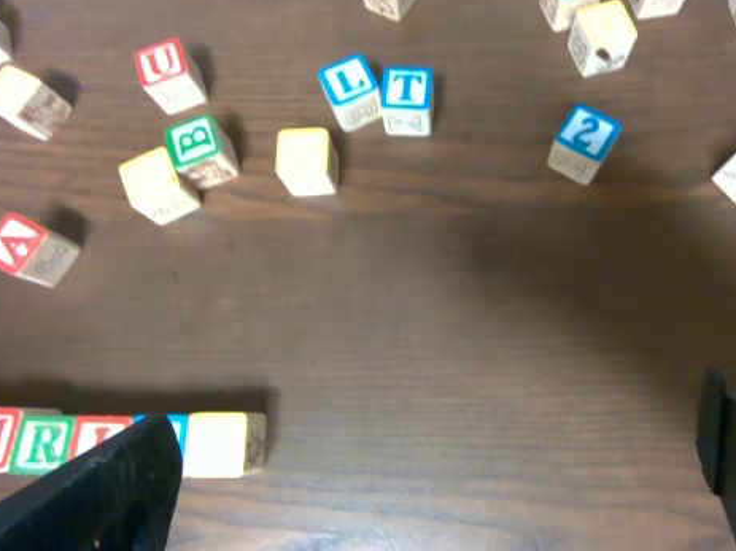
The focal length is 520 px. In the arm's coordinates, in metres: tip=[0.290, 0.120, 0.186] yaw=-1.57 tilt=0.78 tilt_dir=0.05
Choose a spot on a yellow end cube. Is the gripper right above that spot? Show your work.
Yellow end cube: pixel (220, 445)
Going straight down, the gripper lands at: (449, 453)
Error right in the picture ≈ -0.112 m
Error up in the picture ≈ 0.003 m
Picture right, in the arm's axes = (cos(yaw), sin(yaw)) = (cos(-1.57), sin(-1.57)) = (0.001, -1.000)
Picture up, in the arm's axes = (-sin(yaw), cos(yaw)) = (1.000, 0.001)
Move = error right × picture right + error up × picture up = -0.112 × (0.001, -1.000) + 0.003 × (1.000, 0.001) = (0.003, 0.112) m
Target = tip + move = (0.290, 0.120) + (0.003, 0.112) = (0.293, 0.232) m
Distance to move = √(0.003² + 0.112²) = 0.112 m
Lined up (within 0.02 m)? 0.112 ≥ 0.02, so no
